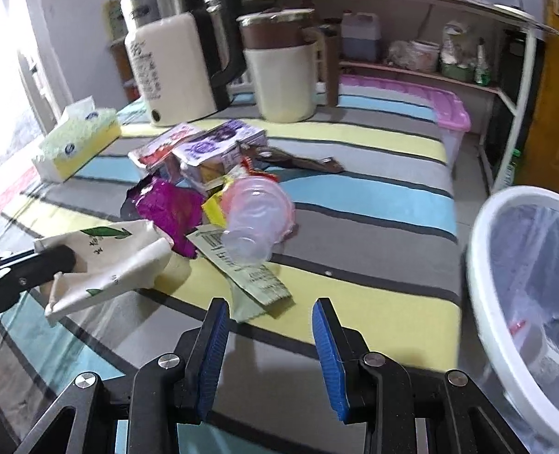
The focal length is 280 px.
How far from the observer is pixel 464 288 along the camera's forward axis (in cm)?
15.8

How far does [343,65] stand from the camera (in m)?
1.052

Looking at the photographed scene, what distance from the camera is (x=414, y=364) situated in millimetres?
122

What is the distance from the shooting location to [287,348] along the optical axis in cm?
13.8

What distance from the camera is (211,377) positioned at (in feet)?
0.260

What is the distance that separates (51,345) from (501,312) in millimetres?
298

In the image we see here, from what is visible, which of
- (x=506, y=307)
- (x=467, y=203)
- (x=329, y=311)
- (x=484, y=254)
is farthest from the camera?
(x=467, y=203)

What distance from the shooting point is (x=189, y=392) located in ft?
0.216

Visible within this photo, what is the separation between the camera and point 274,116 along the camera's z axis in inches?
12.91

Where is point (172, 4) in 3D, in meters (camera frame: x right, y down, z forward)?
(-0.137, -0.298, 0.271)

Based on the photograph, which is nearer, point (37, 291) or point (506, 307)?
point (37, 291)

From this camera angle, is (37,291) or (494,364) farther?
(37,291)

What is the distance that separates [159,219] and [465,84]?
1179mm

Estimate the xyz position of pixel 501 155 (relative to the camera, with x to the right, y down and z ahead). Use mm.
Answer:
(892, -293, 857)

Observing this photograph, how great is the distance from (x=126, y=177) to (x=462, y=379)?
1.109 feet

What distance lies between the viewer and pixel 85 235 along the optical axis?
0.471 ft

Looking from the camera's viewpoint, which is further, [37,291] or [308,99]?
[308,99]

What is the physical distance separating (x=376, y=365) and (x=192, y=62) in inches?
15.45

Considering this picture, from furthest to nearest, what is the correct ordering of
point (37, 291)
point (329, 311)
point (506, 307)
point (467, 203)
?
1. point (467, 203)
2. point (506, 307)
3. point (37, 291)
4. point (329, 311)

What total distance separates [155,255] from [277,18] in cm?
26.0

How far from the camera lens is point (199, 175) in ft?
0.712

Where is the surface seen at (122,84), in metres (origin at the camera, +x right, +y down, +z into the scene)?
(-0.817, -0.763, 1.189)

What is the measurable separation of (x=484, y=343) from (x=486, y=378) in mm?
24
